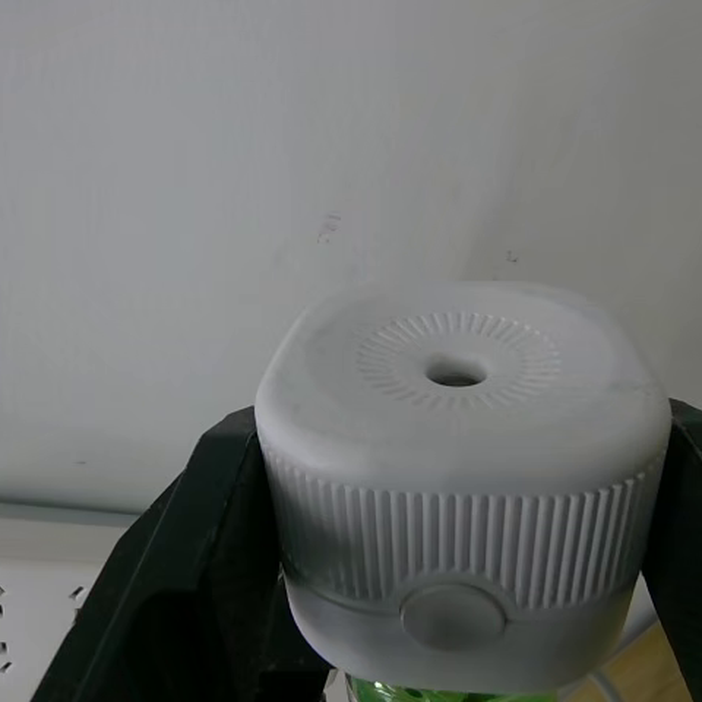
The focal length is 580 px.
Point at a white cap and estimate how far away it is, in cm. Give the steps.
Position in the image: (462, 435)
Edge pixels: (271, 487), (657, 487)
Apparent size = 657 - 271 = 386 px
Actual size: about 4.9 cm
Distance from the camera = focal length * actual size / apparent size = 580 * 4.9 / 386 = 7.4 cm
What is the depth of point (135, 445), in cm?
23.4
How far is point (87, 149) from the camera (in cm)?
16.3
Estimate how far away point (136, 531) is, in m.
0.065
